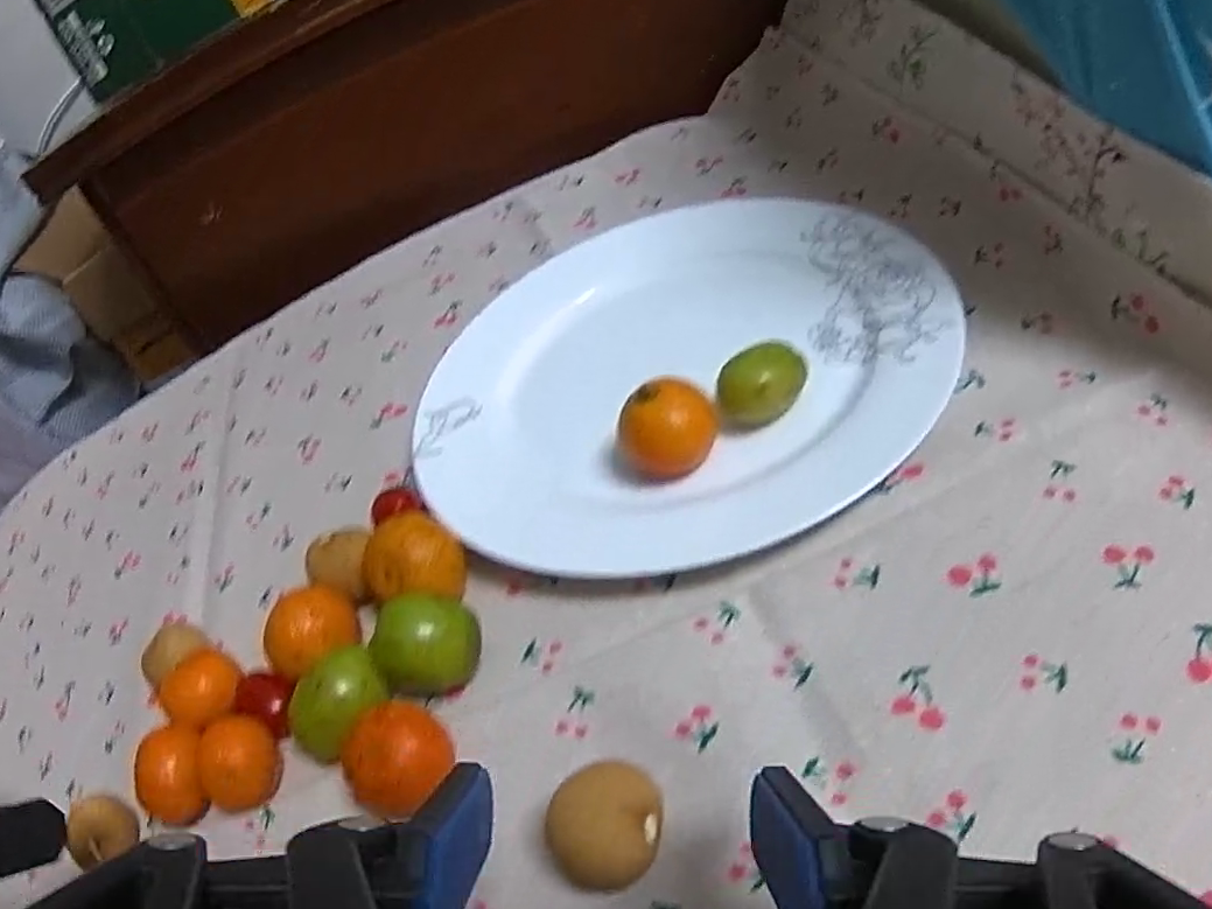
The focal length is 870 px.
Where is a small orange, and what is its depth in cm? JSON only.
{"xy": [663, 429], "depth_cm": 26.1}
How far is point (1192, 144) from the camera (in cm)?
18.0
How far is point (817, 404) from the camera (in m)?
0.28
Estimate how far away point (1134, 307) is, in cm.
23.7
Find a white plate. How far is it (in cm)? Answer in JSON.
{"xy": [513, 425], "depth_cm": 31.9}
